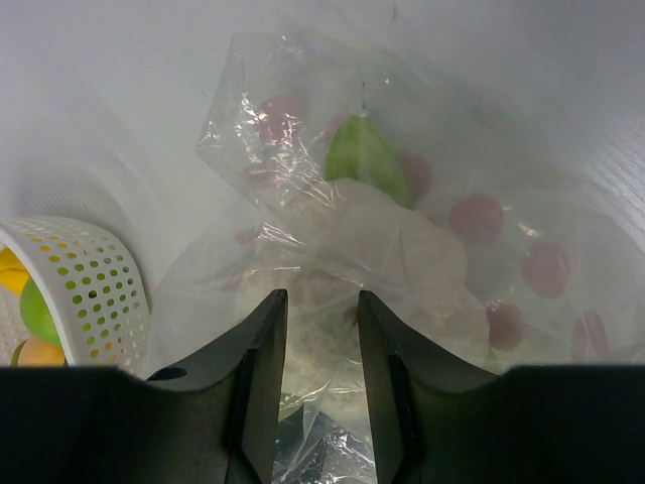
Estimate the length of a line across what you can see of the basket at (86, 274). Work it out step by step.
Physical size ≈ 15.8 cm
Edge pixels: (46, 217), (136, 371)
Apparent size = √((136 - 46)² + (371 - 217)²) = 178 px
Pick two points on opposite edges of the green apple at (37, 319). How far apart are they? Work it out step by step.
Physical size ≈ 4.8 cm
Edge pixels: (23, 288), (48, 342)
Apparent size = √((48 - 23)² + (342 - 288)²) = 60 px
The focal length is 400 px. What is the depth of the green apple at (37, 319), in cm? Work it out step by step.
Depth = focal length · physical size / apparent size = 400 · 4.8 / 60 = 32.0 cm
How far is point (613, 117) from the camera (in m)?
0.151
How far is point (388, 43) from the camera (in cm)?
18.6
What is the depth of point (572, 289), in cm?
17.7
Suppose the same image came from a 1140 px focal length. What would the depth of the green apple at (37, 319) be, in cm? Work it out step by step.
Depth = focal length · physical size / apparent size = 1140 · 4.8 / 60 = 91.2 cm
